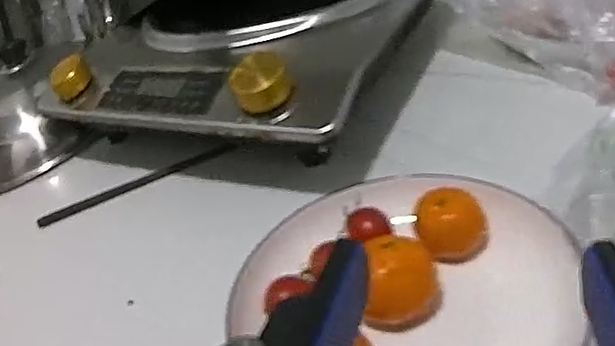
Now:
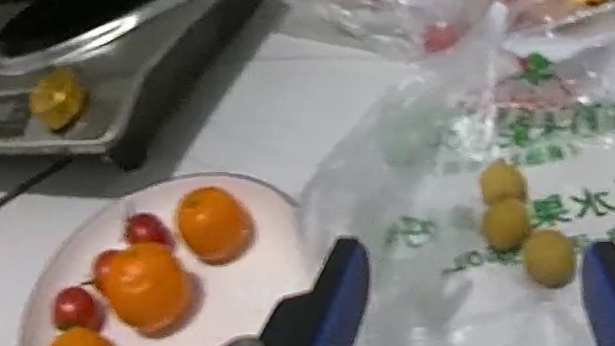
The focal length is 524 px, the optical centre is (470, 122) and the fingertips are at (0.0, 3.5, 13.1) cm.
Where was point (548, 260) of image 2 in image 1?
out of view
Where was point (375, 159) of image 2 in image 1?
[599, 177]
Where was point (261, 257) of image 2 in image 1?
[497, 260]
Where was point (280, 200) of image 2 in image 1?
[531, 208]
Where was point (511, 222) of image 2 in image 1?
out of view
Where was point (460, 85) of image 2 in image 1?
out of view
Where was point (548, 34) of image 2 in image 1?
out of view
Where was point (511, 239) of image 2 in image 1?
out of view
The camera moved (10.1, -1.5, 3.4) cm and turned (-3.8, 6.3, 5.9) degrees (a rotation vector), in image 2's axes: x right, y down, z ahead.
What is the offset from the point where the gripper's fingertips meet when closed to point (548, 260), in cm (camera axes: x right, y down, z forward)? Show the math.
Same point in image 1: out of view, so can't triangulate
Depth: about 23.0 cm
Right of the camera: about 3.5 cm
Down from the camera: about 6.3 cm
From the fingertips = (right, down, depth) - fingertips = (3.5, 6.3, 23.0) - (0.0, 3.5, 13.1) = (3.5, 2.8, 9.9) cm
If I closed now, would that point be between the fingertips? no
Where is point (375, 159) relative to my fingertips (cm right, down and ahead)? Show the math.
Same point in image 1: (599, 177)
Lens distortion: small
Without the rotation = (599, 177) rotated by (3.8, -6.3, -5.9) degrees = (542, 131)
Disparity in x = 542 - 375 = 167 px
Pixels from centre = 542 - 470 = 72 px
Depth = (focal length * move right - pixels from centre * move ahead) / disparity = (524 * 10.1 - 72 * 3.4) / 167 = (5292.4 - 244.8) / 167 = 5047.6 / 167 = 30.2 cm
Right of the camera = (x - centre x) * depth / focal length = (375 - 470) * 30.2 / 524 = -5.5 cm
Down from the camera = (y - centre y) * depth / focal length = (159 - 122) * 30.2 / 524 = 2.1 cm
From the fingertips = (right, down, depth) - fingertips = (-5.5, 2.1, 30.2) - (0.0, 3.5, 13.1) = (-5.5, -1.4, 17.1) cm
If I closed now, would that point be between the fingertips? no
